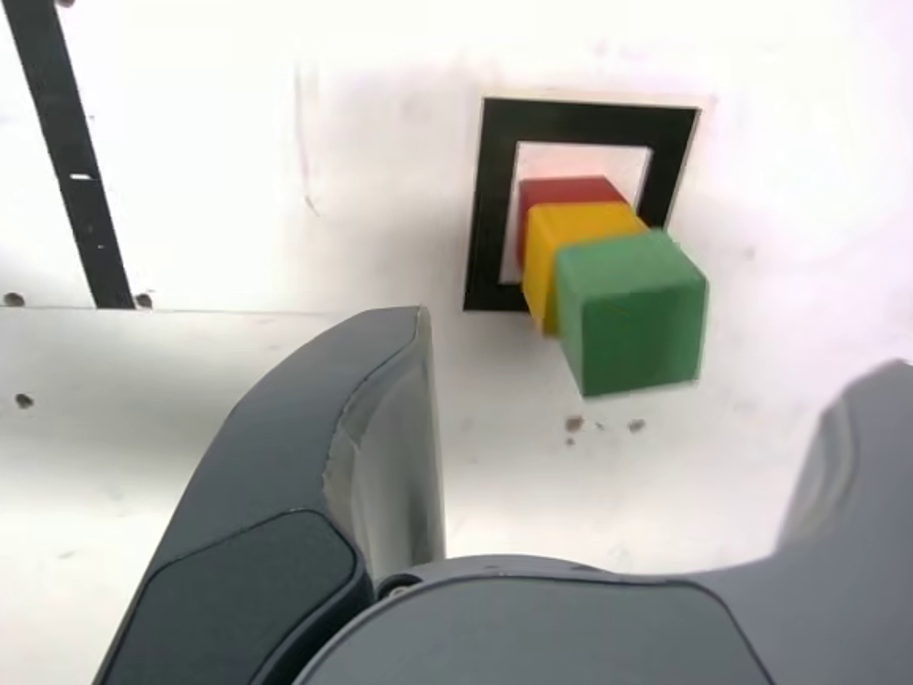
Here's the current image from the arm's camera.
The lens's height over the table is 282 millimeters.
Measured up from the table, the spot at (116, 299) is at 0 millimeters.
